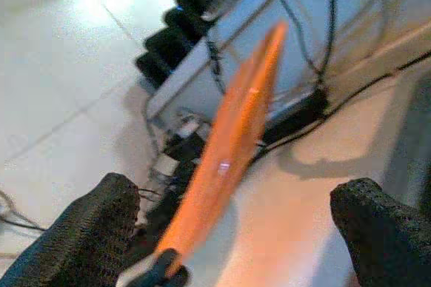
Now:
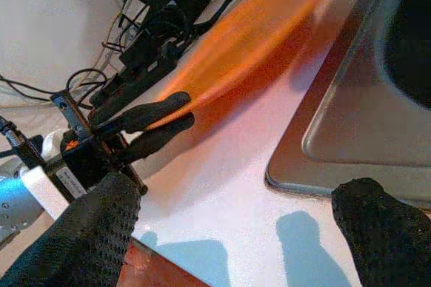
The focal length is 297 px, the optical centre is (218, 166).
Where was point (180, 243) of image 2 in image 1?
out of view
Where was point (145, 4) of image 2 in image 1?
[175, 160]
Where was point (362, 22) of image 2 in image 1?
hidden
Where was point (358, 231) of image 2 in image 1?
on the gripper
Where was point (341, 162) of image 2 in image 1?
out of view
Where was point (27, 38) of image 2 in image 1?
[67, 188]
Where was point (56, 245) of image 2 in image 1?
on the gripper
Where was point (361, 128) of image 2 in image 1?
out of view
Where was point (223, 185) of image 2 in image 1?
out of view
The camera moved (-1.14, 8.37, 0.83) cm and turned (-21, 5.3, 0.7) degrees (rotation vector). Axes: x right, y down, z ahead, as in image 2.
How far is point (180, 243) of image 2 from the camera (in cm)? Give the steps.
In image 1: out of view, so can't triangulate
Estimated depth ≈ 21.8 cm
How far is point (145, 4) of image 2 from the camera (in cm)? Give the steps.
In image 1: (175, 160)
Lens distortion: small
Without the rotation = (175, 160) rotated by (21, -5.3, -0.7) degrees = (141, 45)
Parallax in y = 45 - 4 = 41 px
Pixels from centre = 45 - 166 = -121 px
Depth = (focal length · move down - pixels from centre · move ahead) / parallax = (297 · 8.37 - (-121) · 0.83) / 41 = (2485.89 - (-100.43)) / 41 = 2586.32 / 41 = 63.1 cm
